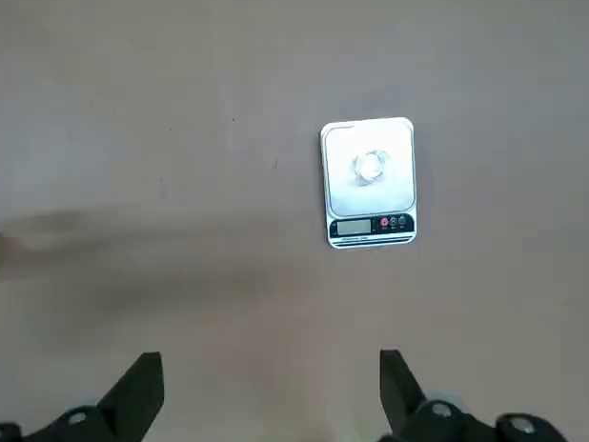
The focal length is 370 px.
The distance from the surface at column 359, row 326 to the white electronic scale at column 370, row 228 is 18.1 cm.
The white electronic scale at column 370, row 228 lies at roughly 60.7 cm from the camera.
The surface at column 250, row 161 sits 61.0 cm from the camera.
